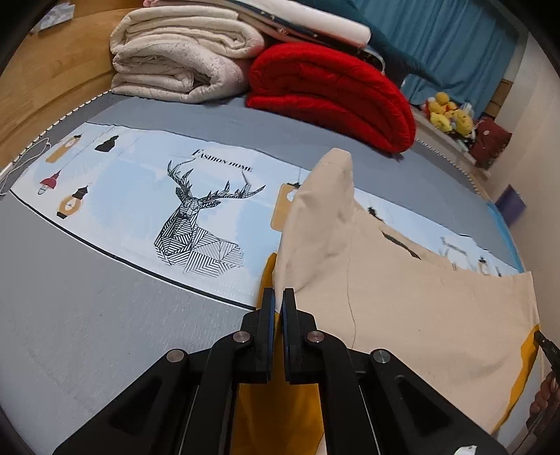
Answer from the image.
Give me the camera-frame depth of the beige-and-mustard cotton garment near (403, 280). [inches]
9.2 inches
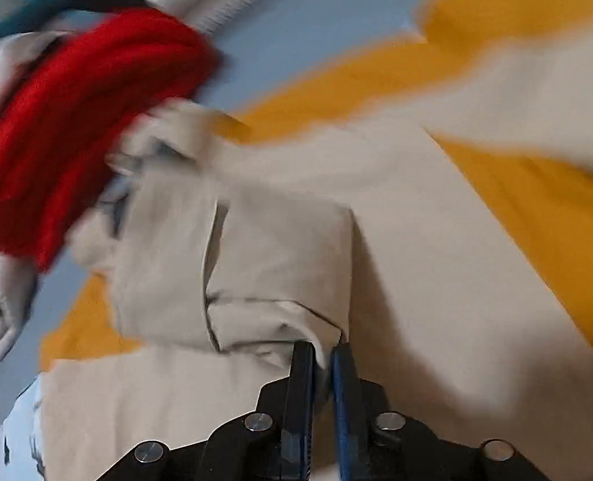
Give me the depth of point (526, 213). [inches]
6.0 inches
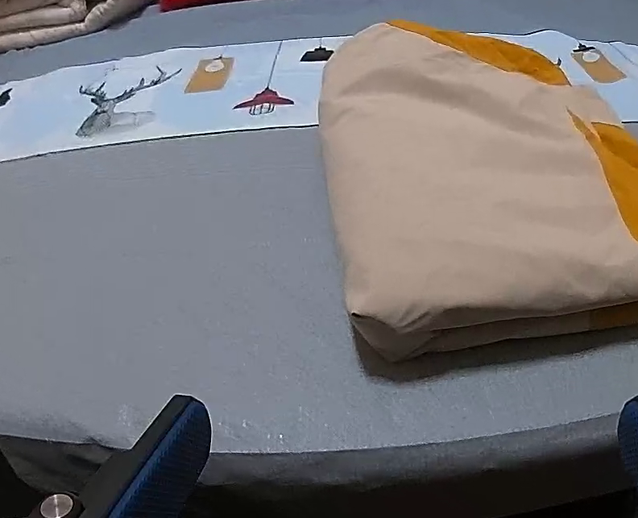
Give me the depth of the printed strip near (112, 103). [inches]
26.3 inches
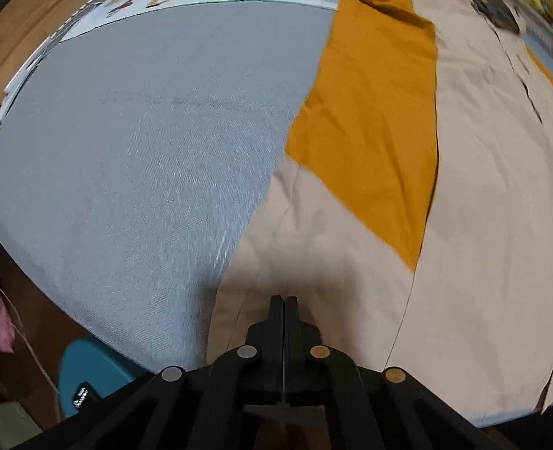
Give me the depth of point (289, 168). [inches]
5.3 inches
